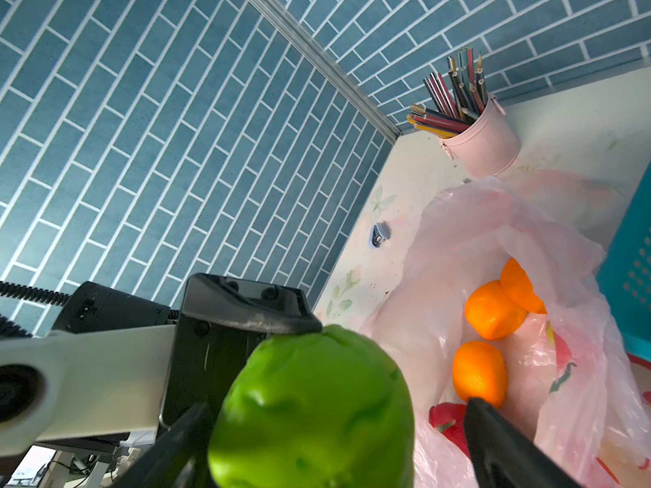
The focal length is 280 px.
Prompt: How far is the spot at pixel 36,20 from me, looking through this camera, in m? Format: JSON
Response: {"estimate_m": 0.543}

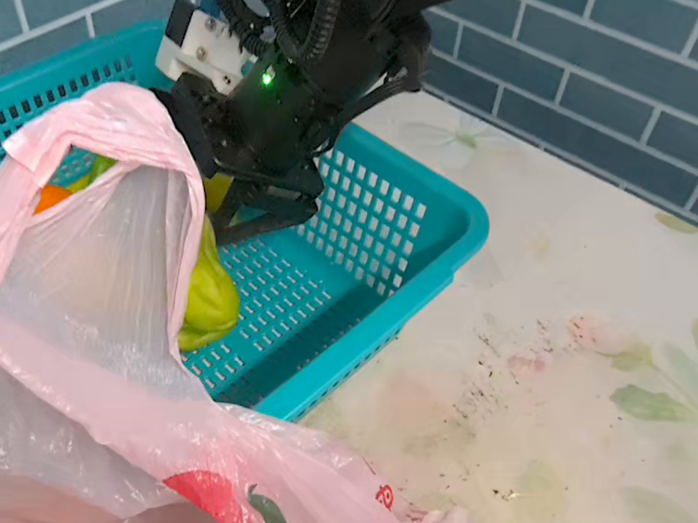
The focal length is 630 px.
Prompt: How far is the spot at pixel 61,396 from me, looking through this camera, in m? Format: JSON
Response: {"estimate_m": 0.207}

